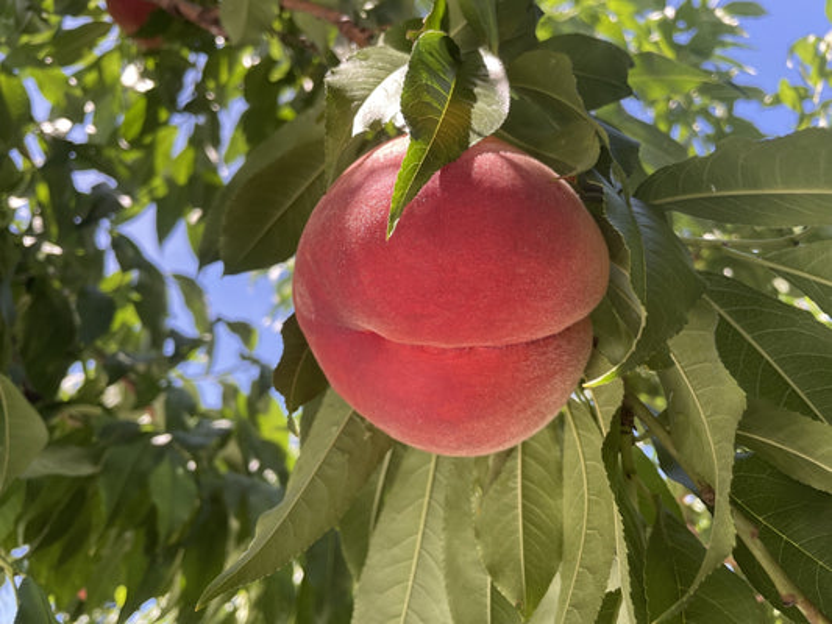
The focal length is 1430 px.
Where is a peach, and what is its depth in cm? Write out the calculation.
Position in the image: (453, 297)
Edges: (297, 269), (590, 325)
Size in the image = √((590 - 297)² + (325 - 269)²) = 298 px
True size ≈ 7.5 cm
Depth = focal length × true size / size in the image = 1430 × 7.5 / 298 = 36.0 cm
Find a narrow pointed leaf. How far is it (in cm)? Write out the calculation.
Position in the image: (704, 431)
Edges: (682, 606), (698, 306)
Size in the image = √((698 - 682)² + (606 - 306)²) = 300 px
True size ≈ 8.0 cm
Depth = focal length × true size / size in the image = 1430 × 8.0 / 300 = 38.1 cm
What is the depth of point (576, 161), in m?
0.38
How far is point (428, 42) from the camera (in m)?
0.34
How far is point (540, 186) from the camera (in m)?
0.36
